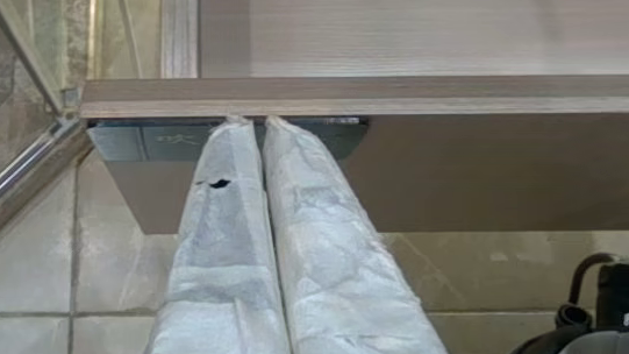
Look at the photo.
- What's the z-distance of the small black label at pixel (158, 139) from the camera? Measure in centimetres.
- Roughly 25.6 cm.
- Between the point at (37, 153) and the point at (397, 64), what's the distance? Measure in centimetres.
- 33.9 cm
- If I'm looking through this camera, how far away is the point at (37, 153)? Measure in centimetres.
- Roughly 63.9 cm.
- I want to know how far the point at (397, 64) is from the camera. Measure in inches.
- Depth: 18.8 in.
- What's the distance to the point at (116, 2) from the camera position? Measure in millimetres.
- Around 732 mm.
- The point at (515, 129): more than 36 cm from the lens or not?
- No.
